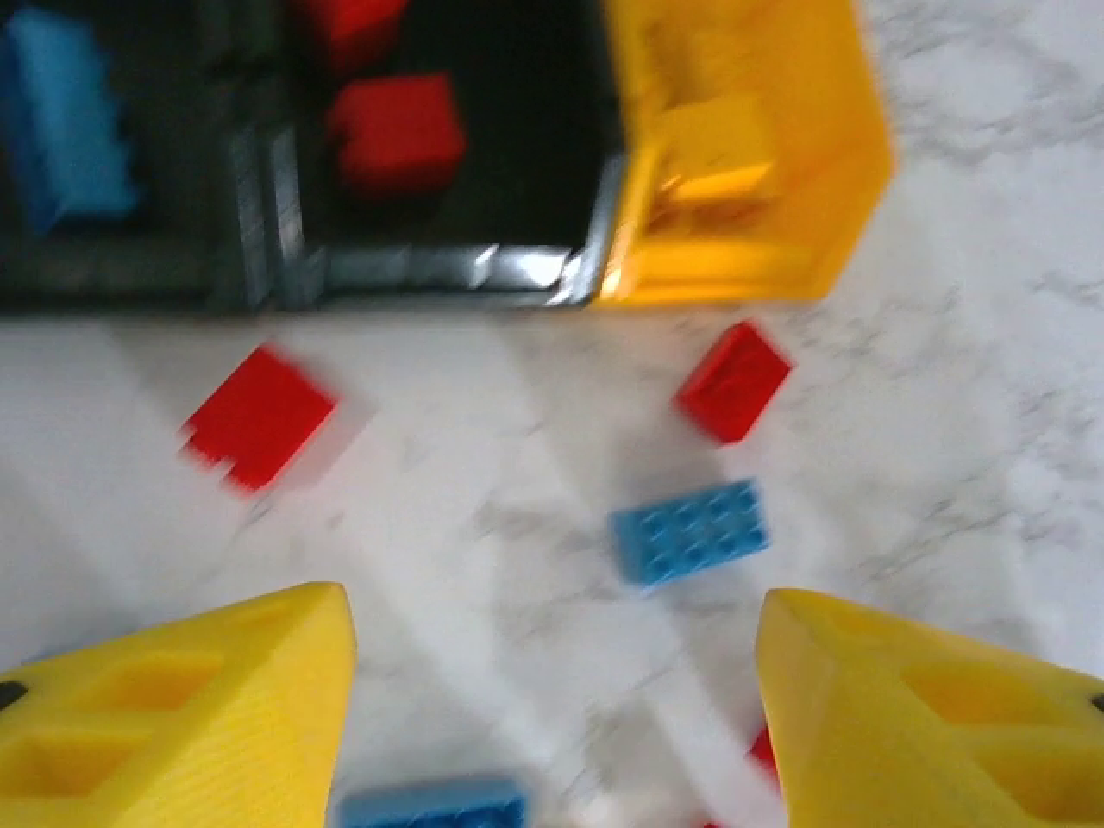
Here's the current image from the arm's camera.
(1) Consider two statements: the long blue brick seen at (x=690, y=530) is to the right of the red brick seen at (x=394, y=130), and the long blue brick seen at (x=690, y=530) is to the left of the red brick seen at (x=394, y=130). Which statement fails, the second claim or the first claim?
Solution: the second claim
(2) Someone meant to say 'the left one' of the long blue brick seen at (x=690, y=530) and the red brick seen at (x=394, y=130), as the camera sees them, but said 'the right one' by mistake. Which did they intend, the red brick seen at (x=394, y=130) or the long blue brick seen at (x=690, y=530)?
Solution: the red brick
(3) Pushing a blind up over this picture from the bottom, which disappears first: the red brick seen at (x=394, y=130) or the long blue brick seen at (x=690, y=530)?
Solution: the long blue brick
